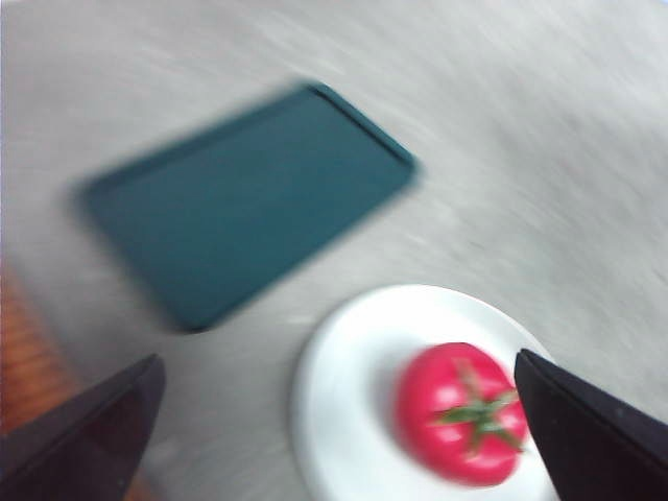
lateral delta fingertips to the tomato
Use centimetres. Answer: That's 6.4 cm to the right.
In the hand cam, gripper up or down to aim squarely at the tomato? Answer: Down, toward the tomato.
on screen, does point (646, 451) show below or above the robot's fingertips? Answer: In the camera image, point (646, 451) is below the robot's fingertips.
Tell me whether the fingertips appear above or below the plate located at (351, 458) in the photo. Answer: In the photo, the fingertips are above the plate located at (351, 458).
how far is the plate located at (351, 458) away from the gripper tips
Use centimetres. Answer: My estimate: 19.7 cm.
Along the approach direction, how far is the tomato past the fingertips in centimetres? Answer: I'd say 10.7 cm.
